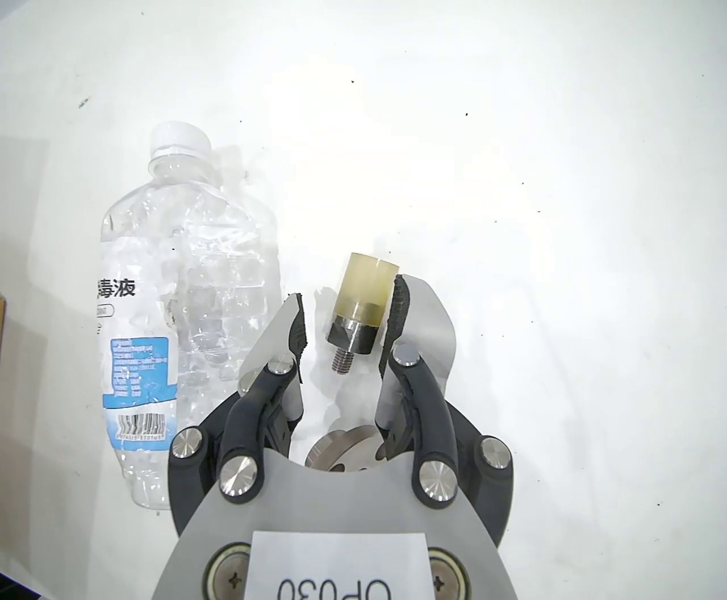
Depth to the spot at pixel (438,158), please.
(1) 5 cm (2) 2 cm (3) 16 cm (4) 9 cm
3
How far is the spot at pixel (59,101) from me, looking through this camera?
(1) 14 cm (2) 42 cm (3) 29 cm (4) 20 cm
4
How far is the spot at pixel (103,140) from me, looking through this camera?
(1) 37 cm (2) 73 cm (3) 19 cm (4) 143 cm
3
